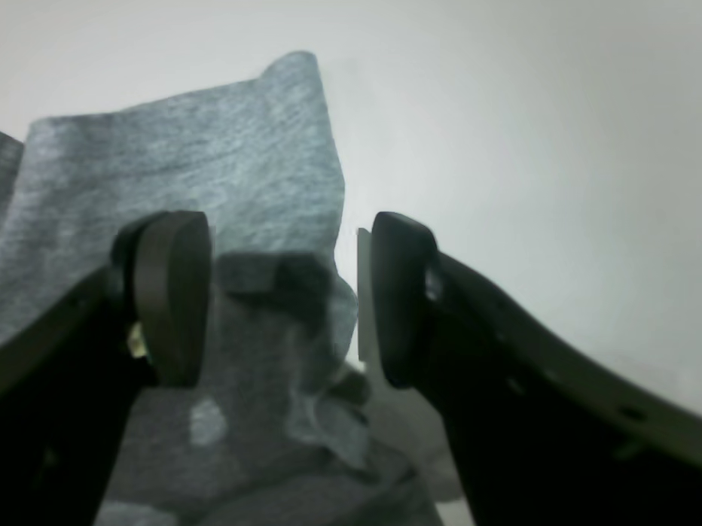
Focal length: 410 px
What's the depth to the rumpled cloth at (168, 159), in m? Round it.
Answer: 0.12 m
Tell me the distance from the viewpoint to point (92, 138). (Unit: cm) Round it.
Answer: 11 cm
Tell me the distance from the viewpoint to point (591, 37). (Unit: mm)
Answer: 145 mm
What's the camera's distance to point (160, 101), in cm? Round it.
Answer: 13 cm
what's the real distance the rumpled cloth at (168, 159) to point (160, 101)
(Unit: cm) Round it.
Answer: 2 cm
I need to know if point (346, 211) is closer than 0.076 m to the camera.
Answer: No
